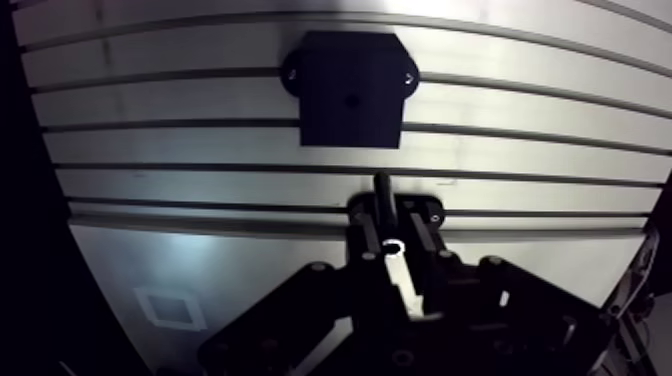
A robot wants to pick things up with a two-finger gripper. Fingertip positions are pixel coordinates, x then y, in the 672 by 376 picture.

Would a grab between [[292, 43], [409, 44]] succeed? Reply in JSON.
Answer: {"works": true}

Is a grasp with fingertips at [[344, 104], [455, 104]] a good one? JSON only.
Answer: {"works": false, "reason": "finger_hits_object"}

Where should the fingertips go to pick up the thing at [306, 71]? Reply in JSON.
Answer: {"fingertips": [[292, 85], [408, 89]]}

